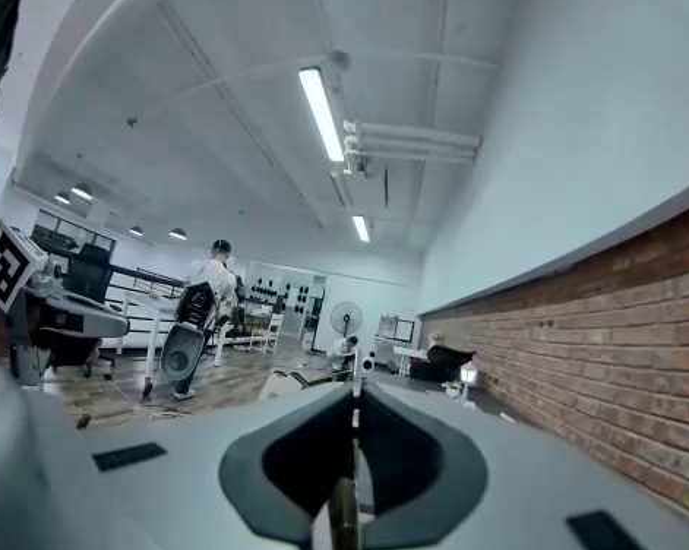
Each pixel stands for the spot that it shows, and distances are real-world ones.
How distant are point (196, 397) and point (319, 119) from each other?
296.0 centimetres

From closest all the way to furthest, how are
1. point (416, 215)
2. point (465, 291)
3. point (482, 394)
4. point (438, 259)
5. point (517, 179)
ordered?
1. point (517, 179)
2. point (482, 394)
3. point (465, 291)
4. point (438, 259)
5. point (416, 215)

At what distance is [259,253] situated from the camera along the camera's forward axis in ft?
19.149

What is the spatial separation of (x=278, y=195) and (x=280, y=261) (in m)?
1.773

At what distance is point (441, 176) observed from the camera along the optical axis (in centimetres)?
263.6

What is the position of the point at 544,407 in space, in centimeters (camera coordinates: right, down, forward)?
(82.4, 55.6, 62.5)

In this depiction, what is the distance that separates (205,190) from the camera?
4.848 m

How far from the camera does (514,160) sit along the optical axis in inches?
38.48

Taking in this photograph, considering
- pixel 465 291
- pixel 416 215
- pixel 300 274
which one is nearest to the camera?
pixel 465 291

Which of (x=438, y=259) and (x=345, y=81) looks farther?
(x=438, y=259)

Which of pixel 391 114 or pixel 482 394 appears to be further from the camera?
pixel 391 114

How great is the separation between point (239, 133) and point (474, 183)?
11.016 ft

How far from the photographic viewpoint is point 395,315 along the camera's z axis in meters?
5.066

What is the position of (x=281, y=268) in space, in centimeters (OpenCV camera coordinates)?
(-167.7, -17.5, 580.2)

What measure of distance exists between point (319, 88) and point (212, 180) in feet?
12.941

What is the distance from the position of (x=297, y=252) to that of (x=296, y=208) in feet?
3.832

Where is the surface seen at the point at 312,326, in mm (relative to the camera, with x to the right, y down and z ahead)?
(-829, 1326, 5548)

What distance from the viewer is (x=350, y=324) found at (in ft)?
17.090

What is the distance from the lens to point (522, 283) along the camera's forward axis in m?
1.028

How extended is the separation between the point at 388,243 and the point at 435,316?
8.484ft

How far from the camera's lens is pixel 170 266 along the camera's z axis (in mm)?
5656

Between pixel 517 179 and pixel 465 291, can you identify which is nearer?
pixel 517 179

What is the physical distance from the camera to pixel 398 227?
183.68 inches
